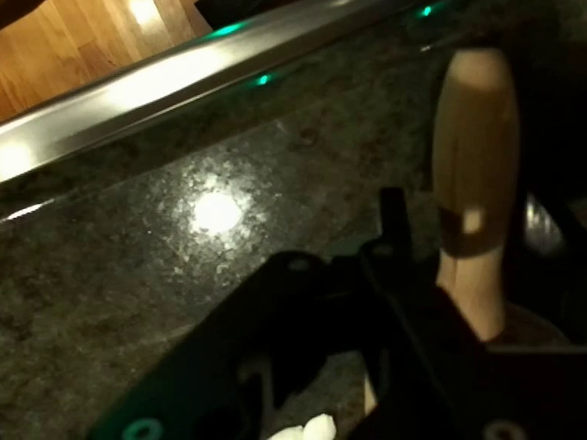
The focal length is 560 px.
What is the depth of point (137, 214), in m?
0.21
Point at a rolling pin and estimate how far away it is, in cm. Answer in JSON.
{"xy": [476, 119], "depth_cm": 15.8}
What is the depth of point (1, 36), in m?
1.20
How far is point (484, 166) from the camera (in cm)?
16.0
